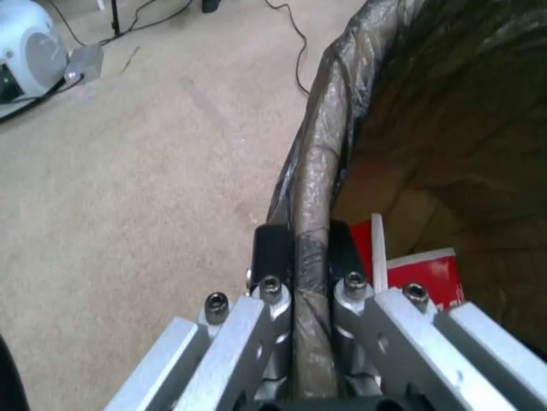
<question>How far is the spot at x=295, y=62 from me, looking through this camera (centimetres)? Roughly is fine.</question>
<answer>114 cm</answer>
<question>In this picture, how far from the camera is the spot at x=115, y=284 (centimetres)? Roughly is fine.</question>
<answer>65 cm</answer>
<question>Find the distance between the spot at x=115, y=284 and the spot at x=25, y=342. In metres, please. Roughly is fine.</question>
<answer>0.19 m</answer>
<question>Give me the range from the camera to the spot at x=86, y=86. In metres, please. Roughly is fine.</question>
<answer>1.19 m</answer>
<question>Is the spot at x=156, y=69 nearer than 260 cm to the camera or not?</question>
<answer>yes</answer>
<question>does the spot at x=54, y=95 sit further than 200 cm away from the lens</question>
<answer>no</answer>
